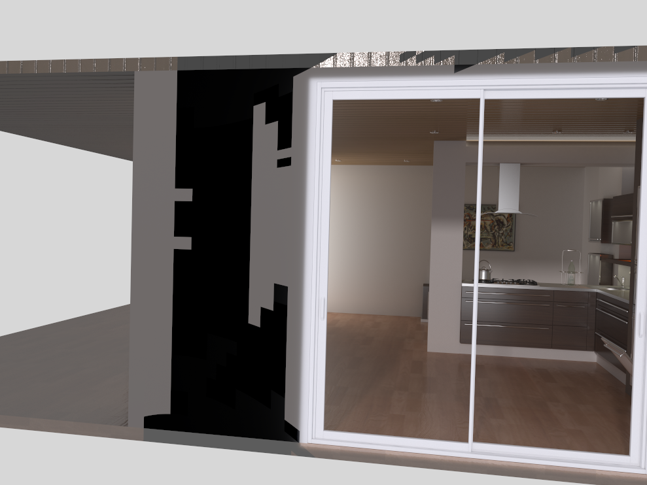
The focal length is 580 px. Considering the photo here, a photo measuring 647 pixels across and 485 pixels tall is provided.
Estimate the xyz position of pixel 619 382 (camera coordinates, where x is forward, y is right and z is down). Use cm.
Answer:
(613, 314, 149)

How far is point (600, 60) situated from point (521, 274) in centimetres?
668

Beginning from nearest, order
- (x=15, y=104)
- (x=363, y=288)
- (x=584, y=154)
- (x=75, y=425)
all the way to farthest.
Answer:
(x=75, y=425)
(x=15, y=104)
(x=584, y=154)
(x=363, y=288)

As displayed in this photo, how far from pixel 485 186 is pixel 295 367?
6.90m

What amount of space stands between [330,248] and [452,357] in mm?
3980

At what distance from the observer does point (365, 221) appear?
34.4 ft

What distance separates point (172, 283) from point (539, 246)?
24.4ft

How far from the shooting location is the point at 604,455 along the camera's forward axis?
389 centimetres

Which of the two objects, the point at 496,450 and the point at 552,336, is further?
the point at 552,336

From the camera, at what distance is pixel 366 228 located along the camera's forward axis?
34.4 ft

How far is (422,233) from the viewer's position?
10319 millimetres

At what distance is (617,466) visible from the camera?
384 cm

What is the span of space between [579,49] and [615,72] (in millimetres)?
278

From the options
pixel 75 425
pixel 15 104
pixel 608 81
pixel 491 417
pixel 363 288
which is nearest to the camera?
pixel 608 81

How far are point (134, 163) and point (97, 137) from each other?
13.2 feet

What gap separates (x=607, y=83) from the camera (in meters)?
3.79

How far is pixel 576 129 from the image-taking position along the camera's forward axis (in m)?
6.26

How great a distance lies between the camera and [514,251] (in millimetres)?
10044

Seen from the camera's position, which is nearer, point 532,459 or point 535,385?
point 532,459

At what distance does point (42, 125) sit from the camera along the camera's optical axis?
7022 mm

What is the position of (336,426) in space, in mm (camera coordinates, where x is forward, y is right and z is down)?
(4567, 103, 1449)

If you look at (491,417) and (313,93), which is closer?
(313,93)

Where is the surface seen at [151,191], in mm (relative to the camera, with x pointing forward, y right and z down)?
(4367, -1292, -381)
